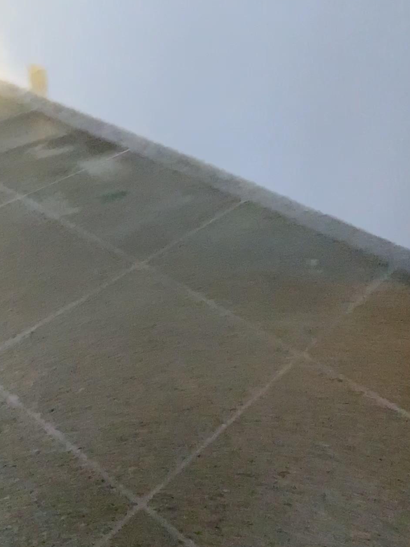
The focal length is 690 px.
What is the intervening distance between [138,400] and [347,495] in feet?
1.99

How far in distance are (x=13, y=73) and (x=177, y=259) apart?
1722 millimetres

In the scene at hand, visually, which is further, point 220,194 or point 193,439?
point 220,194

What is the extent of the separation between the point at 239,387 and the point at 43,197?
1.29 metres

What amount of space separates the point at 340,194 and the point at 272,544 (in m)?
1.35

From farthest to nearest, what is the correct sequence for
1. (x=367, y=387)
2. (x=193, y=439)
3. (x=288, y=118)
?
1. (x=288, y=118)
2. (x=367, y=387)
3. (x=193, y=439)

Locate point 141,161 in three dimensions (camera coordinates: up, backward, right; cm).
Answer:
(50, -310, -29)

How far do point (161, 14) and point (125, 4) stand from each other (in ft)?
0.68

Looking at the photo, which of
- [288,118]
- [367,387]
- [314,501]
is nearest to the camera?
[314,501]

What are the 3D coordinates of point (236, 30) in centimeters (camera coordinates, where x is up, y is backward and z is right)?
(91, -254, 12)

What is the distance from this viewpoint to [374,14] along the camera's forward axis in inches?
84.6

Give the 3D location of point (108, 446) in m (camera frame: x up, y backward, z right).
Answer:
(-0.44, -1.83, -0.24)

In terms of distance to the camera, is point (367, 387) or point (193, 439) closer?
point (193, 439)

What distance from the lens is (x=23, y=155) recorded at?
3.14 meters

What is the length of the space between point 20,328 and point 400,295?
1253mm

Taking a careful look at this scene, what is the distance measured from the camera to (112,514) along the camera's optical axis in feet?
5.48

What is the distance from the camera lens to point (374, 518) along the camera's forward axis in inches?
66.1

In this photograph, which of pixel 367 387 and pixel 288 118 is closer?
pixel 367 387

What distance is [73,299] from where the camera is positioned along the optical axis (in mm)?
2307

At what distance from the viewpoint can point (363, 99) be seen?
232cm

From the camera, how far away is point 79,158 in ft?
10.2

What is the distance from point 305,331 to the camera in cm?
221

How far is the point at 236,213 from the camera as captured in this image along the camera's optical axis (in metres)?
2.76
